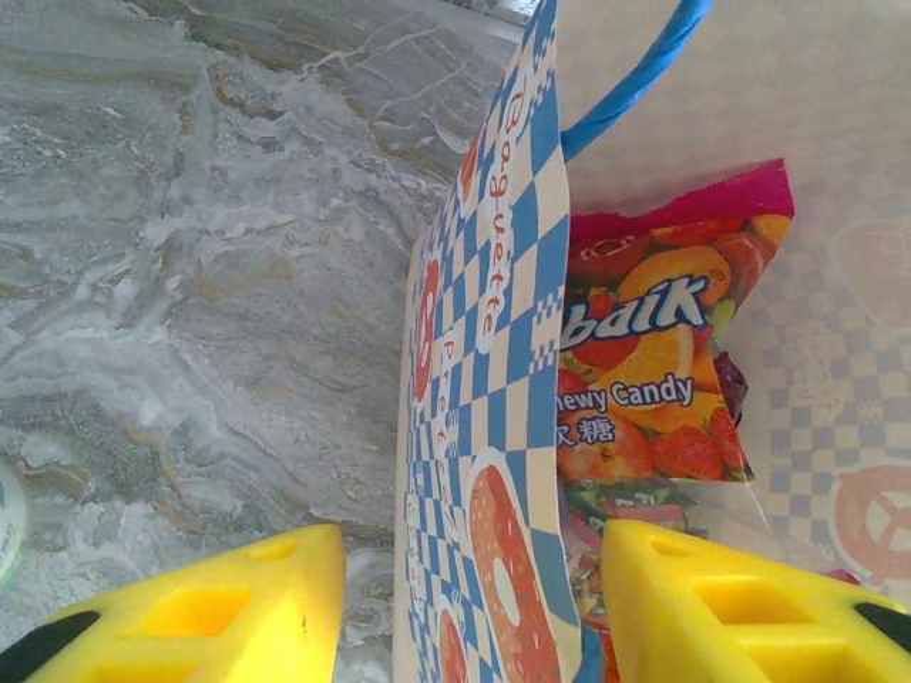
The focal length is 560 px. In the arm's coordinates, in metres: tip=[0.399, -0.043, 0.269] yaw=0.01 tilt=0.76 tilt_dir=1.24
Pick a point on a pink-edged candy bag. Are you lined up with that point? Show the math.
Pink-edged candy bag: pixel (669, 342)
Spot straight below the gripper: (339, 508)
Error right in the picture: about 0.103 m
Error up in the picture: about 0.064 m
Picture right, in the arm's axes = (cos(yaw), sin(yaw)) = (cos(0.01), sin(0.01)) = (1.000, 0.010)
Picture up, in the arm's axes = (-sin(yaw), cos(yaw)) = (-0.010, 1.000)
Move = error right * picture right + error up * picture up = 0.103 * (1.000, 0.010) + 0.064 * (-0.010, 1.000) = (0.102, 0.065) m
Goal = tip + move = (0.399, -0.043) + (0.102, 0.065) = (0.501, 0.022) m
Length of the move = sqrt(0.102^2 + 0.065^2) = 0.121 m
Lined up (within 0.02 m)? 0.121 >= 0.02, so no
